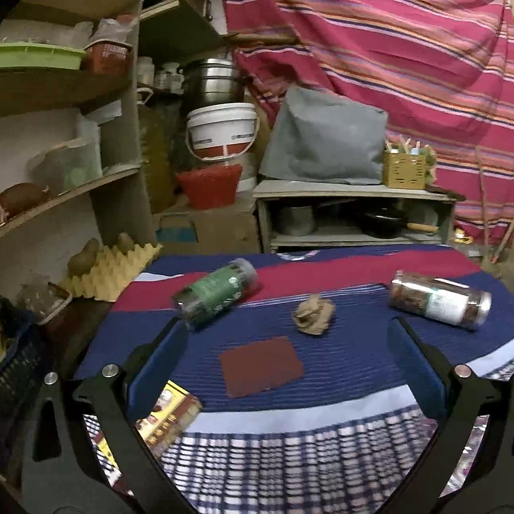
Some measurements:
**What depth does the camera see the white label at?**
273 mm.

**Is the crumpled brown paper's width bigger than 110 mm? (yes/no)**
No.

**Measure how far the crumpled brown paper @ (x=313, y=314) and the egg tray @ (x=104, y=273) are from each other.**
629 mm.

**between the yellow-brown packet and the green-label jar which is further from camera**
The green-label jar.

**Which sits in front relative to the camera, the crumpled brown paper or the striped tablecloth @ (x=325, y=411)?**
The striped tablecloth.

